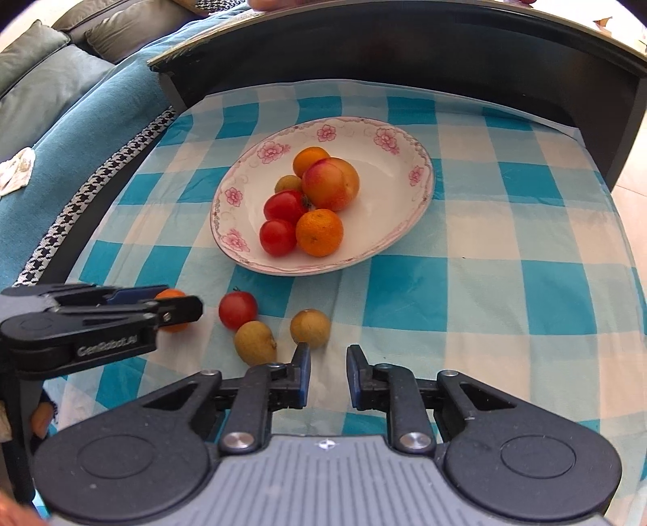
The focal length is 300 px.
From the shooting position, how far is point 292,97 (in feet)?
1.084

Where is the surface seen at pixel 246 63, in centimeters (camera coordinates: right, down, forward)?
(-10.2, -27.7, 30.0)

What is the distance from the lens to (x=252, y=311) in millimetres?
204

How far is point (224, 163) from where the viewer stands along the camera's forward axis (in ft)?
1.073

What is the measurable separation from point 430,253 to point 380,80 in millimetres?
224

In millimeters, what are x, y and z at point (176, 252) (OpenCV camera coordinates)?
(-147, -29, 270)

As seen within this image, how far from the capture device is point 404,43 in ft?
0.774

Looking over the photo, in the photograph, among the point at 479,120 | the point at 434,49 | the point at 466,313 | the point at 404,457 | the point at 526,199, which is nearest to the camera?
the point at 404,457

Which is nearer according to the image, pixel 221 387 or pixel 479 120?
pixel 221 387

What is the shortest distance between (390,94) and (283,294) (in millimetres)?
258

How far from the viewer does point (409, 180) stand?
230mm

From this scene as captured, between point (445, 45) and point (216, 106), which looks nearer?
point (445, 45)

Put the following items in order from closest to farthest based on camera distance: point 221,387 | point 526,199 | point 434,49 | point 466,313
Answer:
point 221,387, point 466,313, point 526,199, point 434,49

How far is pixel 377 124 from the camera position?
25.5 centimetres

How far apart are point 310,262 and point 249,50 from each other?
0.289 meters

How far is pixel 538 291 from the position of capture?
0.566ft

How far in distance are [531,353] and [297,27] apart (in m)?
0.369

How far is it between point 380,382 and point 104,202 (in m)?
0.425

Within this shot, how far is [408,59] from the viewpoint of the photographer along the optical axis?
25.2cm

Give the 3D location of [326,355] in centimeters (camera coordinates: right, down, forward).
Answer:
(0.0, 4.8, 19.3)

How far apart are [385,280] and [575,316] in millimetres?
143

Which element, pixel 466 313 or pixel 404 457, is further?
pixel 466 313

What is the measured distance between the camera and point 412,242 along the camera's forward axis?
22.0 cm
